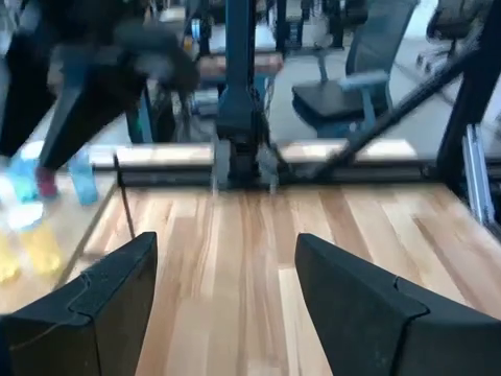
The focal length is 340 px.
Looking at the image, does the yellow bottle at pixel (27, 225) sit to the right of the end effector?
No
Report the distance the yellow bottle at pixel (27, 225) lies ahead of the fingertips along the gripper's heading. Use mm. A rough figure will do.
151 millimetres
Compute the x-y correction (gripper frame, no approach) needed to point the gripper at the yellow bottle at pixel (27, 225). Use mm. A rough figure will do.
153 millimetres to the left; 64 millimetres down
